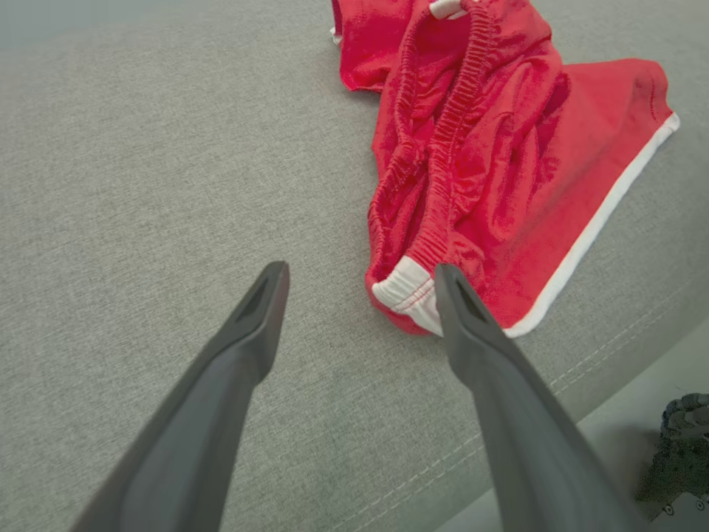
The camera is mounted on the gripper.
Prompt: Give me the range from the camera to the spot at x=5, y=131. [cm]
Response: 24.1 centimeters

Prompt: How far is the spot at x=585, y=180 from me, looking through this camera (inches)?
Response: 9.0 inches

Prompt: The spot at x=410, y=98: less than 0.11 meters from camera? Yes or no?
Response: no

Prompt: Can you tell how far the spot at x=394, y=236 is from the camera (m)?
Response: 0.184 meters

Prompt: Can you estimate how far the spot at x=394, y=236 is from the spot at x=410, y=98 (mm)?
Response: 90 millimeters

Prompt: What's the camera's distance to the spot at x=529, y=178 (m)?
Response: 0.195 meters

